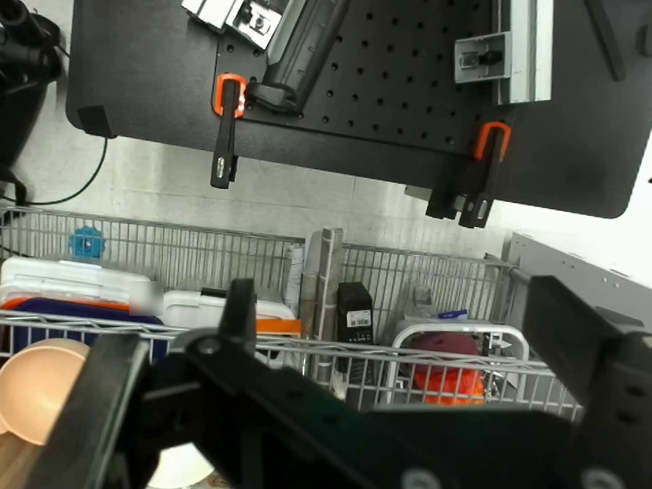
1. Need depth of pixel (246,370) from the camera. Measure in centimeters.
around 10.7 centimeters
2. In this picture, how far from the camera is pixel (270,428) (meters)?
around 0.090 meters
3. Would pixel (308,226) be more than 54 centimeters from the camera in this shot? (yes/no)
yes
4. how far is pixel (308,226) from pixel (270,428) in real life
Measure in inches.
around 47.3 inches
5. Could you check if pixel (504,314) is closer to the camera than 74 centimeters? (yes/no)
no
